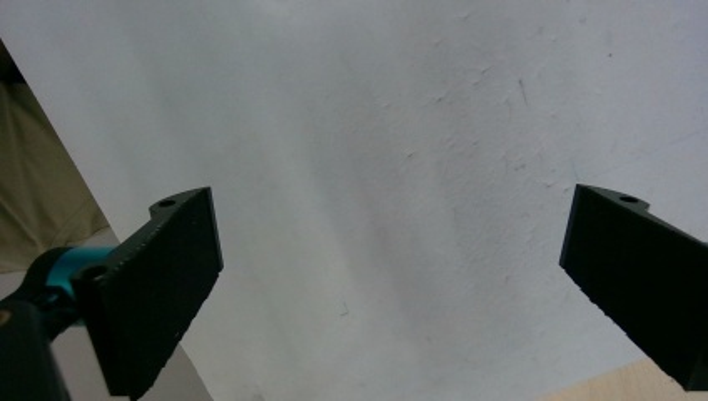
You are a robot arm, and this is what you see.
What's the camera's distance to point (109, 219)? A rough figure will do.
That's 0.20 m.

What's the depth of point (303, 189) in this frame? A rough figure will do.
Its depth is about 0.20 m.

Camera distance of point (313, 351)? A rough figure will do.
Approximately 0.21 m.

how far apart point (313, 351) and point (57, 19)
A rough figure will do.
It comes to 0.22 m.

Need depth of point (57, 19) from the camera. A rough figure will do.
Point (57, 19) sits about 0.18 m away.

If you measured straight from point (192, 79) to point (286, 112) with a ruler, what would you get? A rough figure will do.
roughly 0.05 m

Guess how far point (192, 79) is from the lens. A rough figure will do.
The depth is 0.19 m.

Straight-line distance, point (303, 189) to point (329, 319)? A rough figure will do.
Around 0.08 m.

